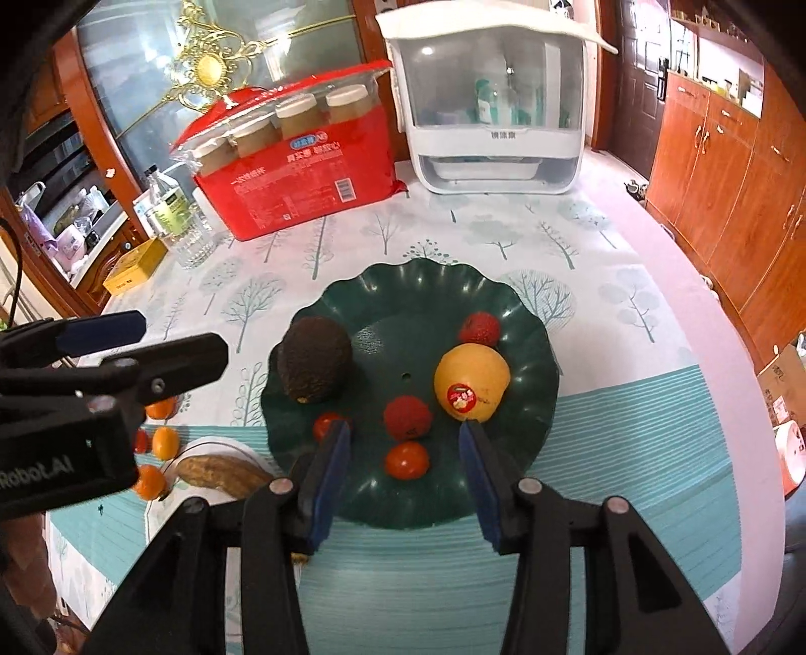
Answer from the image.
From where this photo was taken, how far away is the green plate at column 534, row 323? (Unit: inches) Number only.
9.4
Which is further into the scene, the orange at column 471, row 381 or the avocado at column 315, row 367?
avocado
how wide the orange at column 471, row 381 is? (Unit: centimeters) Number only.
5.0
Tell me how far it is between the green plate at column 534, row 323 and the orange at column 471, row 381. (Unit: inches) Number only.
3.5
